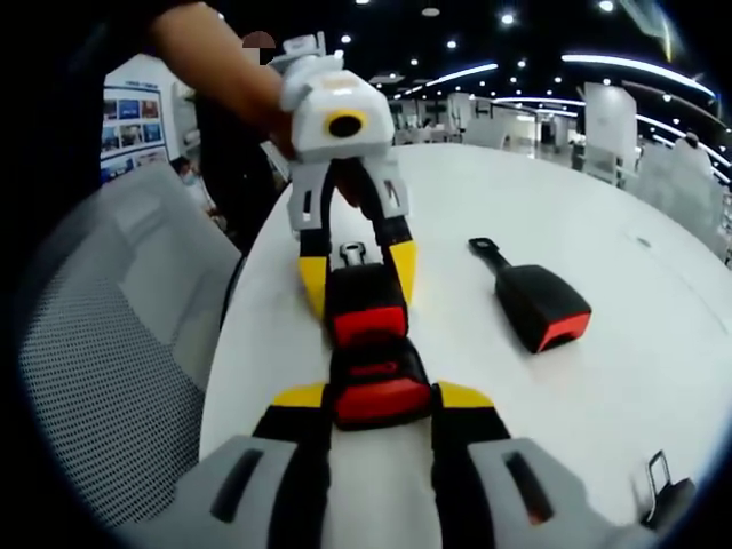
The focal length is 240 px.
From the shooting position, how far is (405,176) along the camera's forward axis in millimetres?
568

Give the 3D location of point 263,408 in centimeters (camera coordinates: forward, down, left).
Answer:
(12.2, 7.9, 6.8)

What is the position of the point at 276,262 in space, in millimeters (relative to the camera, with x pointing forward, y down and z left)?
(273, -22, 118)

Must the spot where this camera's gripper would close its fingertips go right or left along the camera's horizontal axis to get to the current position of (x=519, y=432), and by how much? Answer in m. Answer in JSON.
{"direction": "right", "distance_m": 0.073}

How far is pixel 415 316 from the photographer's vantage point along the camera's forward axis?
0.176 meters

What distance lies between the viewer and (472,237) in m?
0.269

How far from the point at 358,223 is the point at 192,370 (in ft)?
0.906

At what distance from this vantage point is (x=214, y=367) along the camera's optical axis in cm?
15.0

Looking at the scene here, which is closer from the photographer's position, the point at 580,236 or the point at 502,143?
the point at 580,236

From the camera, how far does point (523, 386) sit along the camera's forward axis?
0.114 m

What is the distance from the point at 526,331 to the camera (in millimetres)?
133

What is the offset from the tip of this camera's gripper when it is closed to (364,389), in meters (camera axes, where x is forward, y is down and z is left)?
(-0.022, -0.012, 0.009)

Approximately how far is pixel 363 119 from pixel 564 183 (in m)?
0.689

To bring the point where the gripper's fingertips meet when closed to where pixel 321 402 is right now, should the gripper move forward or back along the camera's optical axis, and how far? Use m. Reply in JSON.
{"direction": "back", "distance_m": 0.033}

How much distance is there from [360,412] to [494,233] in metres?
0.260

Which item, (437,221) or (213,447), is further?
(437,221)

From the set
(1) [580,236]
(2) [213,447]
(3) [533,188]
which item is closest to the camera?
(2) [213,447]

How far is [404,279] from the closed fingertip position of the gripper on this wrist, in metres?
0.083

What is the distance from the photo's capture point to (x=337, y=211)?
15.65 inches

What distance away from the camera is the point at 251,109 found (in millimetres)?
172

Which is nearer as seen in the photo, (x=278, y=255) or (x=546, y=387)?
(x=546, y=387)

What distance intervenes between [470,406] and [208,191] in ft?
4.179

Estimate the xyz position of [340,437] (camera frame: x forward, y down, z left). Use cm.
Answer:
(10.7, 8.2, 1.8)

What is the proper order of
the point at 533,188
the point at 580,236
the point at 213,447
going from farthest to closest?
the point at 533,188, the point at 580,236, the point at 213,447

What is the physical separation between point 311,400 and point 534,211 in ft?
1.363

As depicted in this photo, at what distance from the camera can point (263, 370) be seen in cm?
14.7

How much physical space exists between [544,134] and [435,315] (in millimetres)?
6538
